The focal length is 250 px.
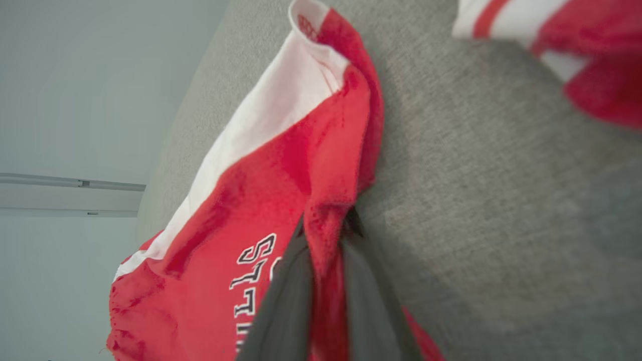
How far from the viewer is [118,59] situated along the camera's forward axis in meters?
0.561

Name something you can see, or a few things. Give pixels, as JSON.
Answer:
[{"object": "red cloth", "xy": [260, 166]}]

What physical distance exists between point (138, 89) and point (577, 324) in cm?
84.2

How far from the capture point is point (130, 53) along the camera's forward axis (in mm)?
559

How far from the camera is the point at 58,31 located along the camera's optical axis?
1.537 feet

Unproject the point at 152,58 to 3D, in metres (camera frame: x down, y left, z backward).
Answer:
(-0.291, 0.408, -0.582)

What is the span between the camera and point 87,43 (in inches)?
19.99

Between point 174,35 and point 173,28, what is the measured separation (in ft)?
0.053

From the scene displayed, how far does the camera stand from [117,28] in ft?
1.649

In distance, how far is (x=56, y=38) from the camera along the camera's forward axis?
479 millimetres

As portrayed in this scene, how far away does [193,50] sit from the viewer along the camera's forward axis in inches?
23.34

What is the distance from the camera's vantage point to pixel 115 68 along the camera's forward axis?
22.78 inches

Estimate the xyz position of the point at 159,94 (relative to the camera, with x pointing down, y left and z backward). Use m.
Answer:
(-0.234, 0.450, -0.676)
